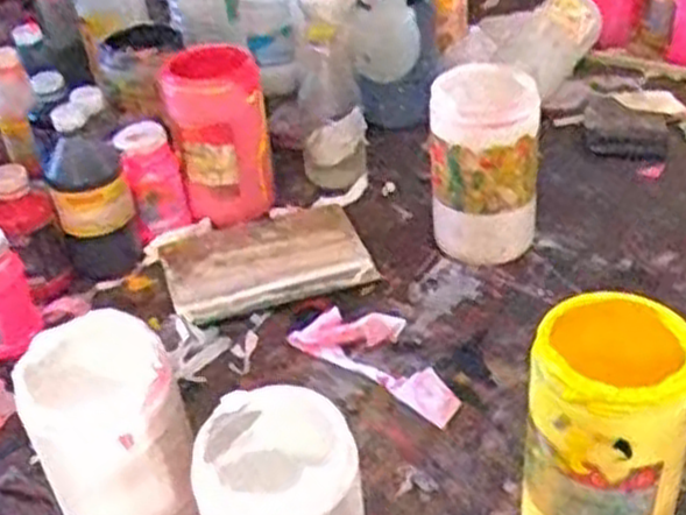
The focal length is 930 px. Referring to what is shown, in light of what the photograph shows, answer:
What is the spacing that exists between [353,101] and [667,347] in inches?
19.61

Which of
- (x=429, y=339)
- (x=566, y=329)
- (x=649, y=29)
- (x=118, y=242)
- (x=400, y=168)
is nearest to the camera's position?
(x=566, y=329)

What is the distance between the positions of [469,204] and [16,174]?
1.322 ft

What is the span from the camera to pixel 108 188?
0.835m

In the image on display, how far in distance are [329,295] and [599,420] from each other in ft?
1.176

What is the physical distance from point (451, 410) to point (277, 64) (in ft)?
1.810

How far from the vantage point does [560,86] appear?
107.5cm

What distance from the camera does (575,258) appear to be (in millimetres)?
864

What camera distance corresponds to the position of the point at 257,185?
3.046 ft

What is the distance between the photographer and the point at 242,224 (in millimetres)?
919

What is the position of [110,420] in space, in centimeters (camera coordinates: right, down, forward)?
(-13.5, 9.4, 53.4)

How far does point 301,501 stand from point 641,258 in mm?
486

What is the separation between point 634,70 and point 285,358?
62.9 cm

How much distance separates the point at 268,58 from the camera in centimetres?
110.1

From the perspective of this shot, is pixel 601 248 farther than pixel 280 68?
No

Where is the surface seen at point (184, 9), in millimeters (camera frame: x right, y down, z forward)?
(-174, -272, 1012)

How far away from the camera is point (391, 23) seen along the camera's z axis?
1.040 meters

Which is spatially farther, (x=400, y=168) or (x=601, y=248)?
(x=400, y=168)

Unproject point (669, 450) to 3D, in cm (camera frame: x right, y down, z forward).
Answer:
(18.5, 10.9, 52.8)

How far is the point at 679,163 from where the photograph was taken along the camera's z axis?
968 mm

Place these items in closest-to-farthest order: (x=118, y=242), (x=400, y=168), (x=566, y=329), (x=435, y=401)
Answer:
(x=566, y=329), (x=435, y=401), (x=118, y=242), (x=400, y=168)

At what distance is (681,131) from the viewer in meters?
1.016
